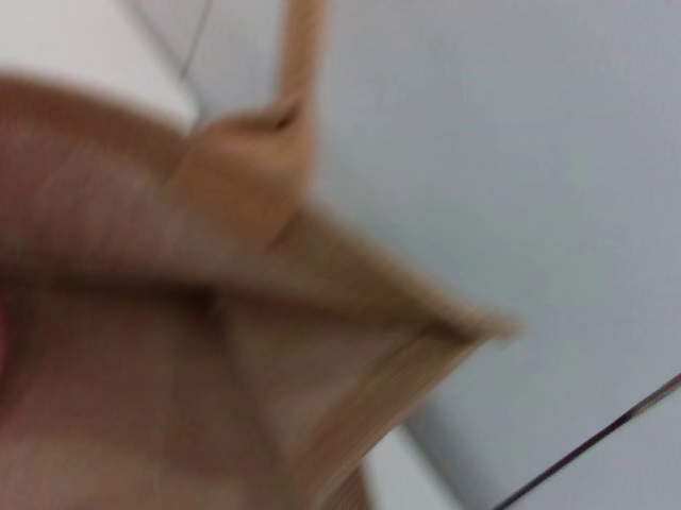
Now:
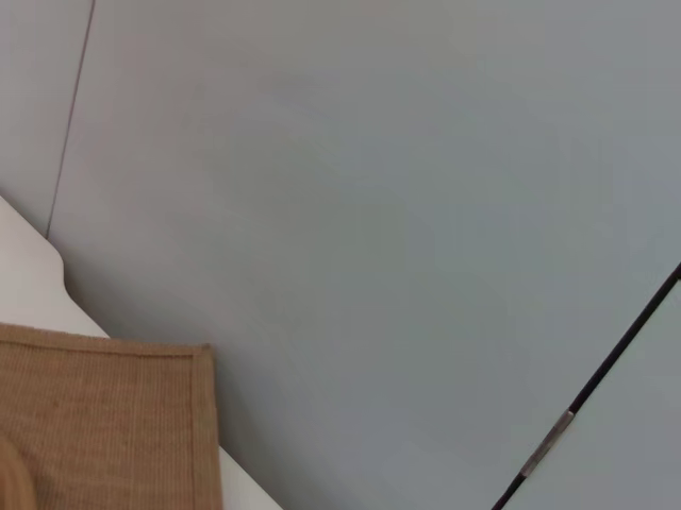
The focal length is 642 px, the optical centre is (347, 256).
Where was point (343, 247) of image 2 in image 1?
[474, 169]
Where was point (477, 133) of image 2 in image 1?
[654, 68]
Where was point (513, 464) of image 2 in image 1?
[616, 411]
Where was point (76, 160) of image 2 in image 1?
[203, 42]
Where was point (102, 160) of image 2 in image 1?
[231, 46]
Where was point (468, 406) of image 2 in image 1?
[580, 348]
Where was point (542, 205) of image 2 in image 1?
out of view
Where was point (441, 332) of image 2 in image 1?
[565, 271]
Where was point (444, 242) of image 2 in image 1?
[589, 180]
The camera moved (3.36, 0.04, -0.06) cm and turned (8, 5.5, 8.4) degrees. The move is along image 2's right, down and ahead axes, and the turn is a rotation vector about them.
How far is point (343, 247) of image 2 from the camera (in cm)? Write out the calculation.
Match in image 1: (474, 169)
Lens distortion: small
With the camera's turn undone = (474, 169) rotated by (-8, -5.5, -8.4) degrees = (403, 247)
Shift in x = 403 - 343 = 60 px
Pixels from centre = 403 - 347 = 56 px
Depth = (focal length × move right - pixels from centre × move ahead) / shift = (642 × 3.36 - 56 × (-0.06)) / 60 = (2157.12 - (-3.36)) / 60 = 2160.48 / 60 = 36.0 cm
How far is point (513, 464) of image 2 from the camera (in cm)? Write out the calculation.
Match in image 1: (616, 411)
Lens distortion: small
With the camera's turn undone = (616, 411) rotated by (-8, -5.5, -8.4) degrees = (581, 464)
Shift in x = 581 - 513 = 68 px
Pixels from centre = 581 - 347 = 234 px
Depth = (focal length × move right - pixels from centre × move ahead) / shift = (642 × 3.36 - 234 × (-0.06)) / 68 = (2157.12 - (-14.04)) / 68 = 2171.16 / 68 = 31.9 cm
